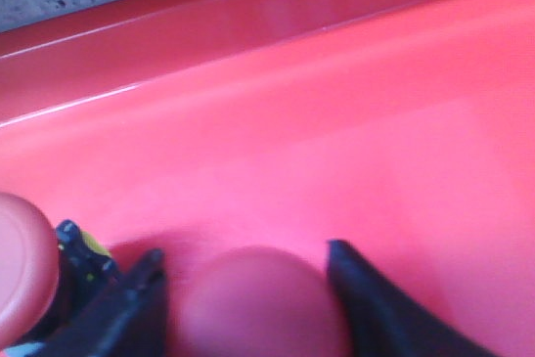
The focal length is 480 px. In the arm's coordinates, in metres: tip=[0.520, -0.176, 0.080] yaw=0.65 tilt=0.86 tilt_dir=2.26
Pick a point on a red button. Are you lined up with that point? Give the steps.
Red button: at (259, 328)
Where the gripper would land if lowered vertically: (254, 282)
Error right in the image ≈ 0.002 m
Error up in the image ≈ -0.014 m
Image right, in the arm's axes = (cos(yaw), sin(yaw)) = (cos(0.65), sin(0.65)) = (0.796, 0.605)
Image up, in the arm's axes = (-sin(yaw), cos(yaw)) = (-0.605, 0.796)
Move = error right * image right + error up * image up = 0.002 * (0.796, 0.605) + (-0.014) * (-0.605, 0.796) = (0.010, -0.010) m
New position = tip + move = (0.520, -0.176) + (0.010, -0.010) = (0.530, -0.186) m
Distance to move = sqrt(0.010^2 + (-0.010)^2) = 0.014 m
Lined up (within 0.02 m)? 0.014 < 0.02, so yes
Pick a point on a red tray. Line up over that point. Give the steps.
Red tray: at (323, 122)
Where the gripper would land if lowered vertically: (254, 282)
Error right in the image ≈ 0.029 m
Error up in the image ≈ 0.081 m
Image right, in the arm's axes = (cos(yaw), sin(yaw)) = (cos(0.65), sin(0.65)) = (0.796, 0.605)
Image up, in the arm's axes = (-sin(yaw), cos(yaw)) = (-0.605, 0.796)
Move = error right * image right + error up * image up = 0.029 * (0.796, 0.605) + 0.081 * (-0.605, 0.796) = (-0.026, 0.082) m
New position = tip + move = (0.520, -0.176) + (-0.026, 0.082) = (0.494, -0.094) m
Distance to move = sqrt((-0.026)^2 + 0.082^2) = 0.086 m
Already lined up (within 0.02 m)? 0.086 >= 0.02, so no
